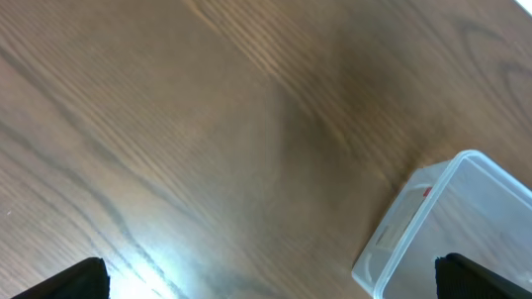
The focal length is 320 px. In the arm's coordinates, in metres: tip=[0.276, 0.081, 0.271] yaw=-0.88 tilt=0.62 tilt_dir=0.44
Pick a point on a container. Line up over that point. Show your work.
Container: at (464, 211)
Where the gripper would land: (239, 221)
Offset right in the picture ≈ 0.290 m
Offset up in the picture ≈ 0.012 m
Picture right, in the arm's axes = (cos(yaw), sin(yaw)) = (cos(-0.88), sin(-0.88)) = (0.637, -0.771)
Picture up, in the arm's axes = (-sin(yaw), cos(yaw)) = (0.771, 0.637)
Move = offset right × picture right + offset up × picture up = 0.290 × (0.637, -0.771) + 0.012 × (0.771, 0.637) = (0.194, -0.216) m
Goal = tip + move = (0.276, 0.081) + (0.194, -0.216) = (0.470, -0.135) m
Length of the move = √(0.194² + (-0.216)²) = 0.290 m
Already lined up (within 0.02 m)? 0.290 ≥ 0.02, so no
